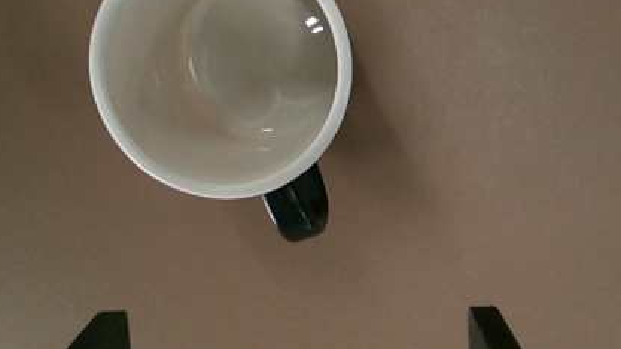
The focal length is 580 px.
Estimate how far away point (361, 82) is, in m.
0.29
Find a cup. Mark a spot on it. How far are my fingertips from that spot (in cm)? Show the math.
Where the fingertips would meet: at (300, 316), depth: about 16.4 cm
Cup: at (221, 51), depth: about 29.2 cm
Forward = object depth - fingertip depth = 29.2 - 16.4 = 12.8 cm
Right of the fingertips: about -4.9 cm
Down from the fingertips: about -8.8 cm
Straight-line distance = sqrt(forward^2 + right^2 + down^2) = sqrt(12.8^2 + (-4.9)^2 + (-8.8)^2) = 16.3 cm
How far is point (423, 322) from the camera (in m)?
0.30
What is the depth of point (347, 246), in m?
0.30
